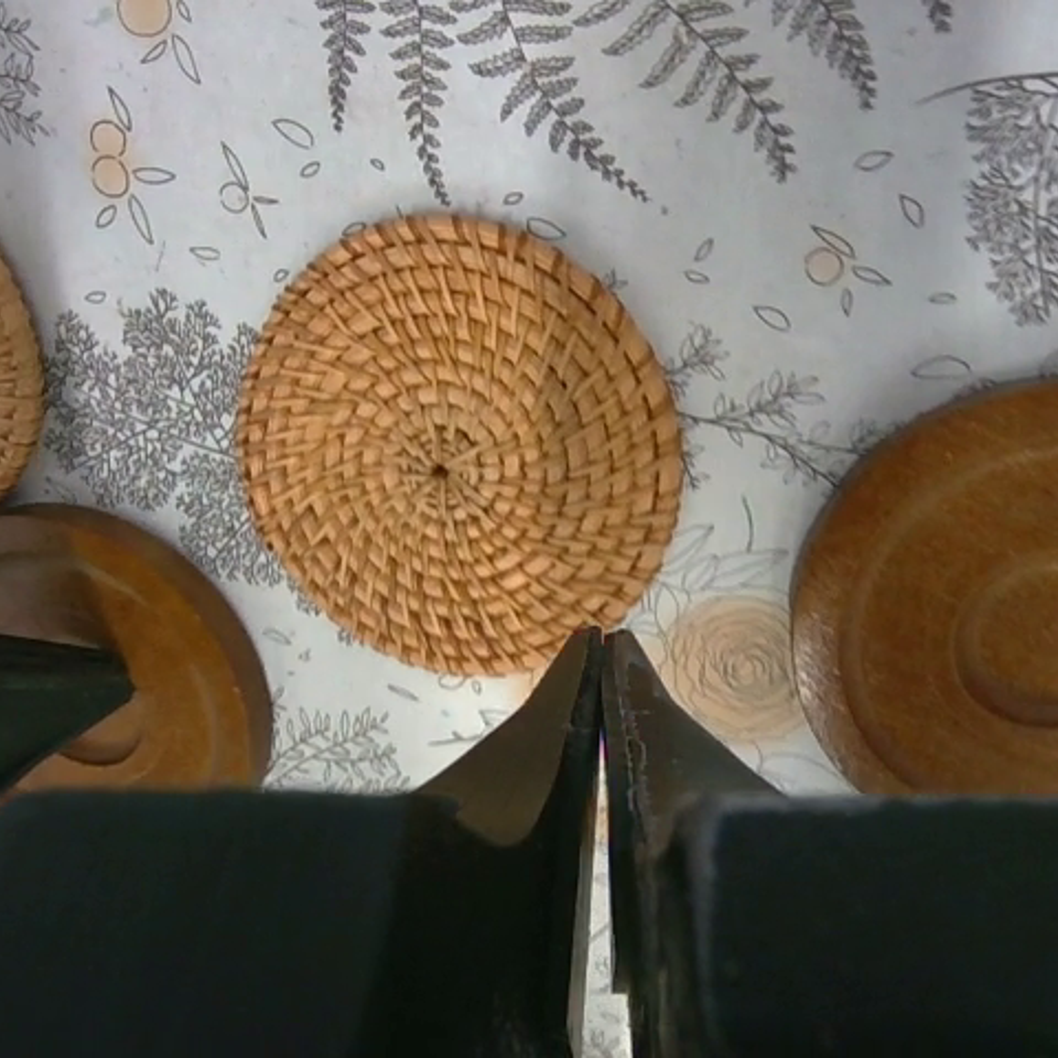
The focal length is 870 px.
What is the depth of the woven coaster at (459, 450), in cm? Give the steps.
True size ≈ 10.5 cm
Edge pixels: (297, 280), (625, 609)
Size in the image = √((625 − 297)² + (609 − 280)²) = 465 px
Distance from the camera = focal length × true size / size in the image = 870 × 10.5 / 465 = 19.6 cm
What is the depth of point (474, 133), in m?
0.179
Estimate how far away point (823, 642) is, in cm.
18.9
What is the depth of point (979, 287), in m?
0.170
